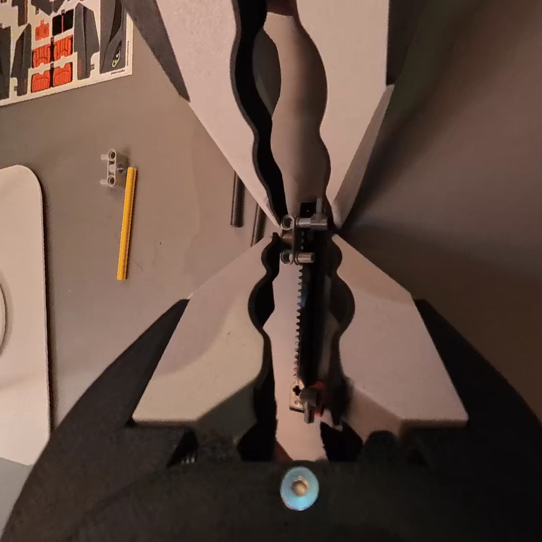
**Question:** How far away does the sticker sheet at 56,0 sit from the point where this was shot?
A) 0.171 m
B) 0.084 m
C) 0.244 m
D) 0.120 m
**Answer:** C

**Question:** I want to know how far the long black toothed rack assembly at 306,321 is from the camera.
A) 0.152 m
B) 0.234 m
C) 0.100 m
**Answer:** A

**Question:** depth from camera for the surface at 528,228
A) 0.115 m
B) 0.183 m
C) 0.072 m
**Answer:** A

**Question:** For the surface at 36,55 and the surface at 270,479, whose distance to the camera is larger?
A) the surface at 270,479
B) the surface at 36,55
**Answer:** B

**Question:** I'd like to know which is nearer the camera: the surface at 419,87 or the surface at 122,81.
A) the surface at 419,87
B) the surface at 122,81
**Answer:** A

